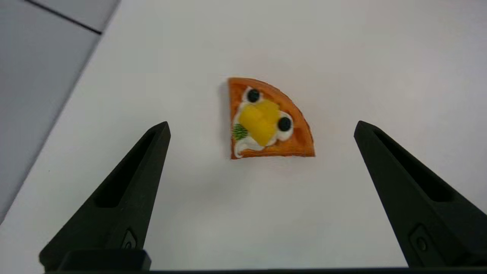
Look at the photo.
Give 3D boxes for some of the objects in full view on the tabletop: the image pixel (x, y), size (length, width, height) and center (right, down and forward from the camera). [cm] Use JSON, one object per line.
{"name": "toy pizza slice", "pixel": [265, 121], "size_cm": [7.9, 7.8, 5.7], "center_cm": [2.8, -2.0, 24.8]}

